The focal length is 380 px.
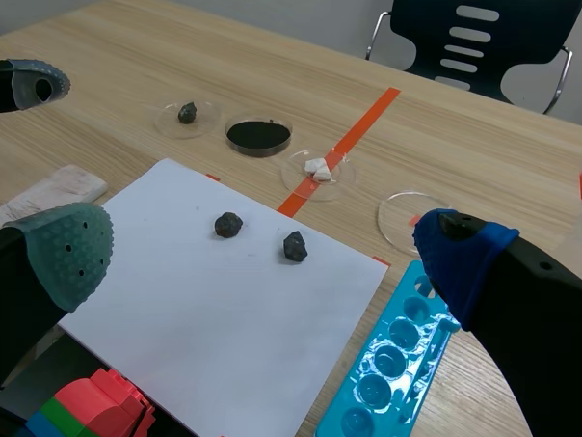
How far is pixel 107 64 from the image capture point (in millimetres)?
628

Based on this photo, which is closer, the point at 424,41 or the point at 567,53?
the point at 567,53

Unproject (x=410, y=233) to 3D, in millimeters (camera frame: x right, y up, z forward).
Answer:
(128, -16, 402)

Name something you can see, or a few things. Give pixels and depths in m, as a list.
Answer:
- blue rack (390,368): 0.239 m
- coloured blocks (92,406): 0.239 m

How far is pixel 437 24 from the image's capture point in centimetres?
104.1

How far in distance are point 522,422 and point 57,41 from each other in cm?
85.7

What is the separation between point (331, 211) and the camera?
0.42 metres

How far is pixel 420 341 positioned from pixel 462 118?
41.2cm

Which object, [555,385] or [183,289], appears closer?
[555,385]

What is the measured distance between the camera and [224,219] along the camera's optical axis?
38.5cm

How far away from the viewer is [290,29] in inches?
47.25

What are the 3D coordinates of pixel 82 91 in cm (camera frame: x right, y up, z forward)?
(-31.7, 19.4, 57.2)

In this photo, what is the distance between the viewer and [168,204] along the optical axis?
42.2cm

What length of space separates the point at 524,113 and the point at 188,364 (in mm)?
574

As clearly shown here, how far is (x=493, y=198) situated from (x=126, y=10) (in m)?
0.78

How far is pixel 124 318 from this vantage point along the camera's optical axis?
33.4cm

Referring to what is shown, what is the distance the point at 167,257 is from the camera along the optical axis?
377mm

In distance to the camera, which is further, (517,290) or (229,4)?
(229,4)
